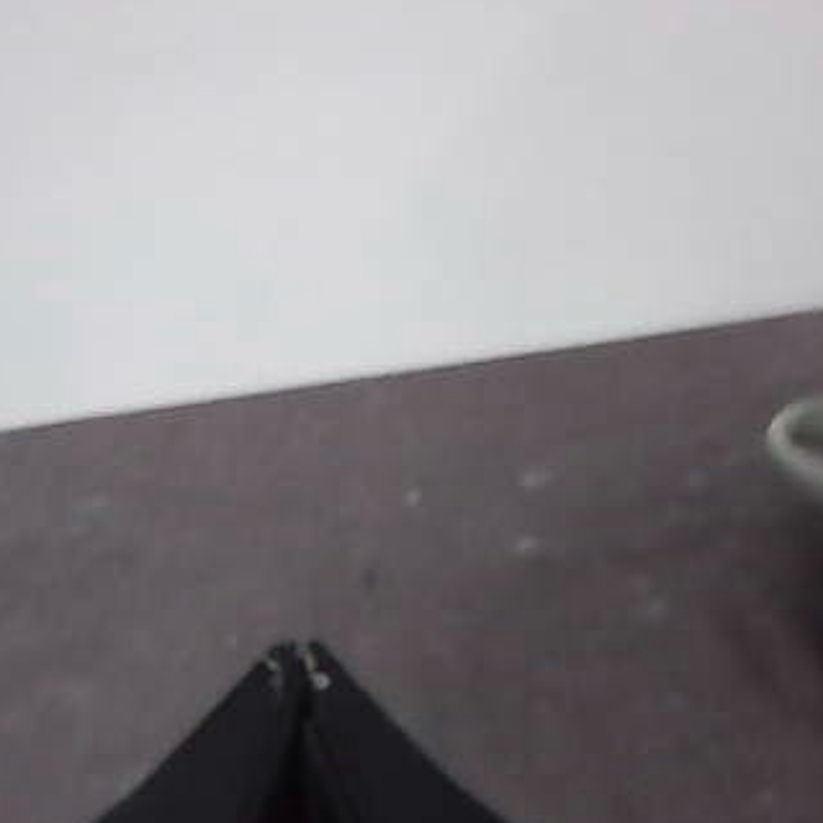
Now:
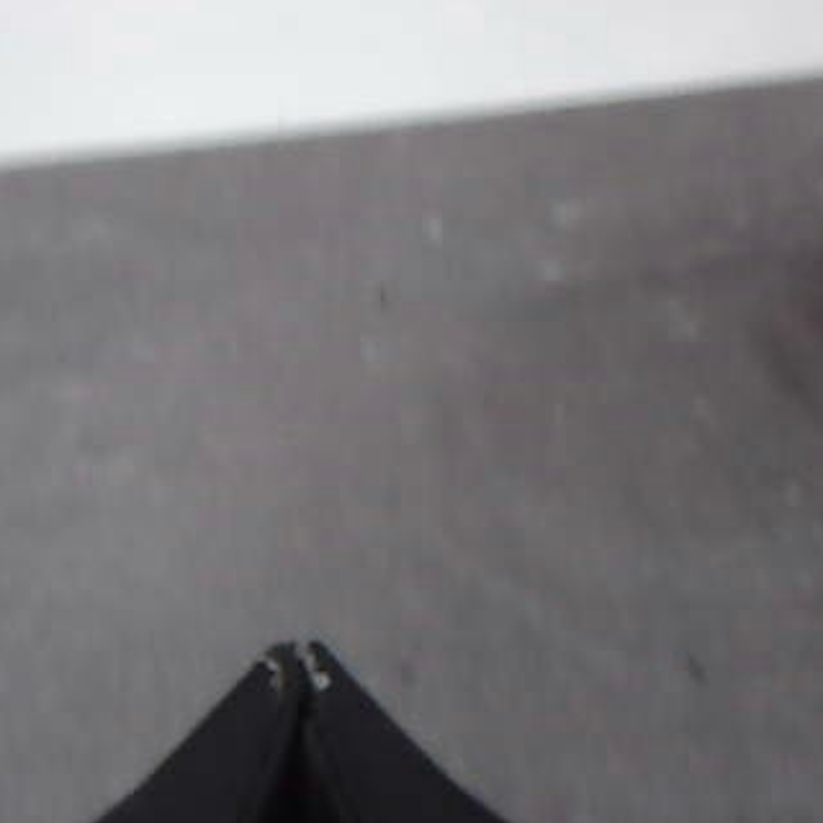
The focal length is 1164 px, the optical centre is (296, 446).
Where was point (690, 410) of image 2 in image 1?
[664, 702]
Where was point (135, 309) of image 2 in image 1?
[135, 599]
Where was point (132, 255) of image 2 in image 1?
[130, 536]
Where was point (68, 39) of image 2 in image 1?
[61, 320]
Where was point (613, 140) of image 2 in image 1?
[573, 392]
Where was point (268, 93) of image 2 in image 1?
[250, 355]
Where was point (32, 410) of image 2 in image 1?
[43, 720]
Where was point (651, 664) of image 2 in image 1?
out of view
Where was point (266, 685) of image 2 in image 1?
on the gripper
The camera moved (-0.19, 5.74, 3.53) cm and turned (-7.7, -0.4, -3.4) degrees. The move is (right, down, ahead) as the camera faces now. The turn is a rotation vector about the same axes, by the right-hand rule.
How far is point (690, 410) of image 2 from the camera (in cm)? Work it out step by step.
In image 1: (664, 702)
Lens distortion: small
Corrected for the turn = (664, 702) rotated by (7.7, 0.4, 3.4) degrees = (654, 563)
Parallax in y = 563 − 410 = 153 px
Pixels from centre = 563 − 446 = 117 px
Depth = (focal length × move down − pixels from centre × move ahead) ÷ parallax = (1164 × 5.74 − 117 × 3.53) ÷ 153 = (6681.36 − 413.01) ÷ 153 = 6268.35 ÷ 153 = 41.0 cm
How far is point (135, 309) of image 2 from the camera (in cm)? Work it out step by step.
In image 1: (135, 599)
Lens distortion: small
Corrected for the turn = (135, 599) rotated by (7.7, 0.4, 3.4) degrees = (140, 432)
Parallax in y = 432 − 309 = 123 px
Pixels from centre = 432 − 446 = -14 px
Depth = (focal length × move down − pixels from centre × move ahead) ÷ parallax = (1164 × 5.74 − (-14) × 3.53) ÷ 123 = (6681.36 − (-49.42)) ÷ 123 = 6730.78 ÷ 123 = 54.7 cm
